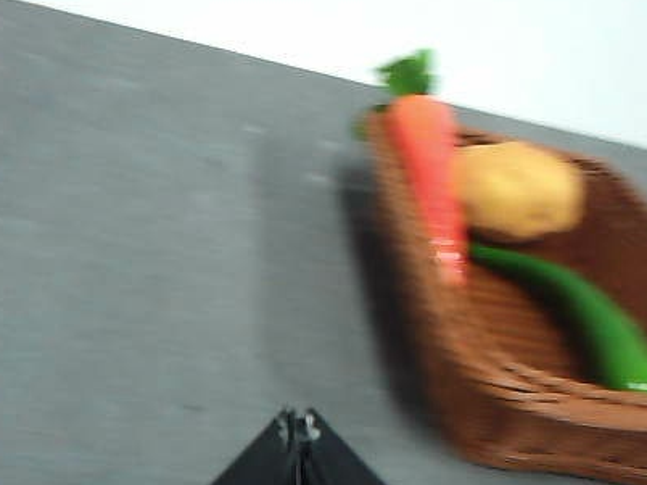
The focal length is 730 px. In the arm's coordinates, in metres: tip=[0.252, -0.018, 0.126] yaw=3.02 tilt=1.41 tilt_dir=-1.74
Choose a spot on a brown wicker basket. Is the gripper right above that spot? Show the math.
Brown wicker basket: at (641, 422)
Where the gripper would land: below the image
Gap right in the image ≈ 0.142 m
Gap up in the image ≈ 0.103 m
Image right, in the arm's axes = (cos(yaw), sin(yaw)) = (cos(3.02), sin(3.02)) = (-0.993, 0.121)
Image up, in the arm's axes = (-sin(yaw), cos(yaw)) = (-0.121, -0.993)
Move = gap right × image right + gap up × image up = 0.142 × (-0.993, 0.121) + 0.103 × (-0.121, -0.993) = (-0.153, -0.085) m
New position = tip + move = (0.252, -0.018) + (-0.153, -0.085) = (0.099, -0.103) m
Length of the move = √((-0.153)² + (-0.085)²) = 0.175 m
Lined up (within 0.02 m)? 0.175 ≥ 0.02, so no
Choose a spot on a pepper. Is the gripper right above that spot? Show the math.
Pepper: at (575, 316)
Where the gripper would land: below the image
Gap right in the image ≈ 0.173 m
Gap up in the image ≈ 0.227 m
Image right, in the arm's axes = (cos(yaw), sin(yaw)) = (cos(3.02), sin(3.02)) = (-0.993, 0.121)
Image up, in the arm's axes = (-sin(yaw), cos(yaw)) = (-0.121, -0.993)
Move = gap right × image right + gap up × image up = 0.173 × (-0.993, 0.121) + 0.227 × (-0.121, -0.993) = (-0.199, -0.204) m
New position = tip + move = (0.252, -0.018) + (-0.199, -0.204) = (0.053, -0.222) m
Length of the move = √((-0.199)² + (-0.204)²) = 0.285 m
Lined up (within 0.02 m)? 0.285 ≥ 0.02, so no
